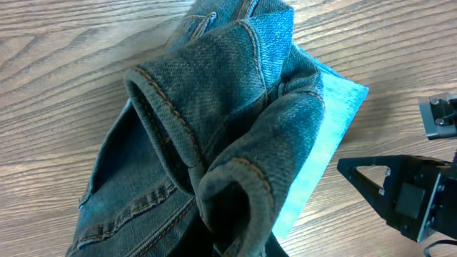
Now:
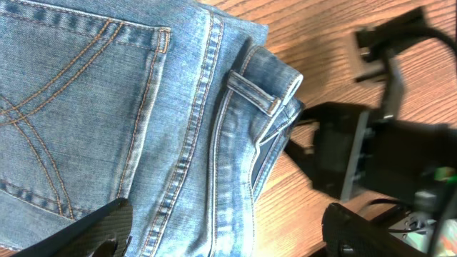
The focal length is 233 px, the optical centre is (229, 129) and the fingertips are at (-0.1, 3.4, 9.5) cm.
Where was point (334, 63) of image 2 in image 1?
[410, 116]
